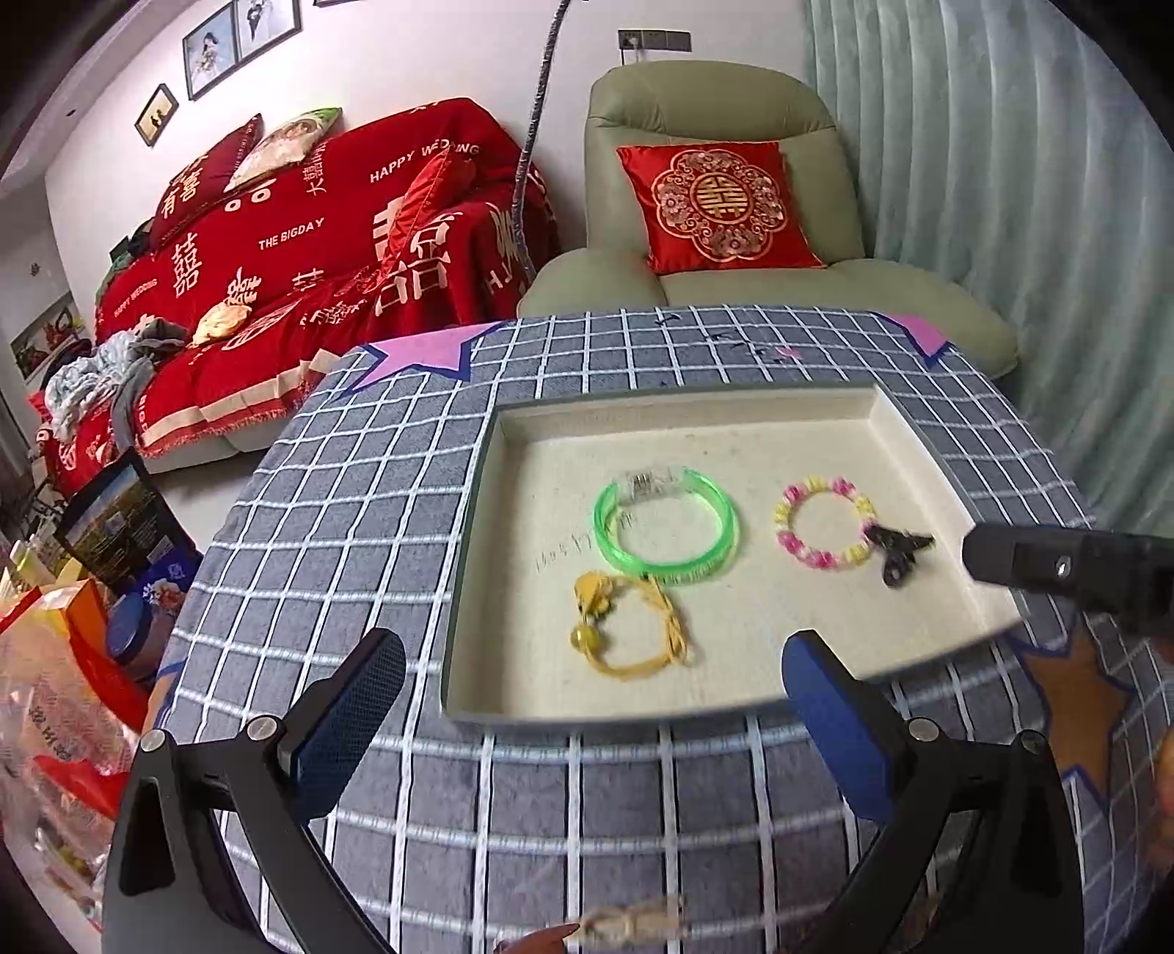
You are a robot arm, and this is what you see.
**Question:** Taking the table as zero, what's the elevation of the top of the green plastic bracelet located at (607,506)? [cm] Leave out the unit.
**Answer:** 1.8

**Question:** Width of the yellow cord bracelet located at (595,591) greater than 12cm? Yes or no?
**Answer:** no

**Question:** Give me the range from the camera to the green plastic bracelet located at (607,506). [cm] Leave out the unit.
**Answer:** 26.0

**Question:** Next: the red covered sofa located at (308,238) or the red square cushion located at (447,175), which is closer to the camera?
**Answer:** red square cushion

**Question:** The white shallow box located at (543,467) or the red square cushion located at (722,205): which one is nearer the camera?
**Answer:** white shallow box

